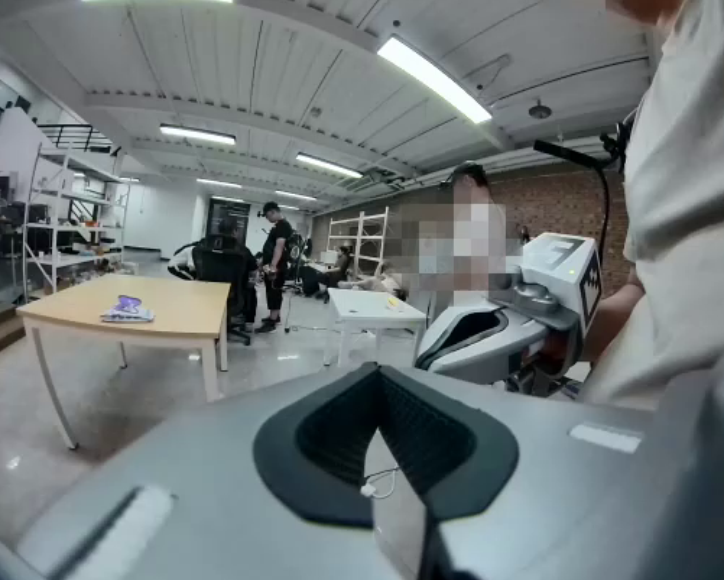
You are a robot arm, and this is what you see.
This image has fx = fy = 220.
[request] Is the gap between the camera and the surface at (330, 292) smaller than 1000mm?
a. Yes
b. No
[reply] b
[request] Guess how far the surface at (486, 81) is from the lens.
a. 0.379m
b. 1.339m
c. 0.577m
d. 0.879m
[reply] b
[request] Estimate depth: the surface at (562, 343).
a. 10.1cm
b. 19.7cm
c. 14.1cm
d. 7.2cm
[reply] c
